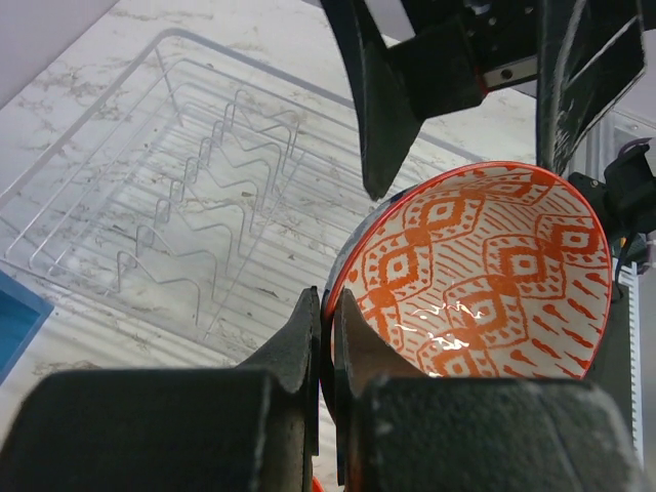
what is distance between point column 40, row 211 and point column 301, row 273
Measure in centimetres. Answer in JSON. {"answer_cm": 30.0}
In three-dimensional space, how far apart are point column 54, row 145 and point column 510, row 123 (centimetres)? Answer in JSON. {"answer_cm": 66.5}
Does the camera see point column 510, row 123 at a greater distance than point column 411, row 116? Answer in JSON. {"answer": true}
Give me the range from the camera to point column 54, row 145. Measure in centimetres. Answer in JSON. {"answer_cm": 48.1}
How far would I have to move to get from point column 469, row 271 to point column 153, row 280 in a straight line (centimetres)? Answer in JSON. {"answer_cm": 36.4}
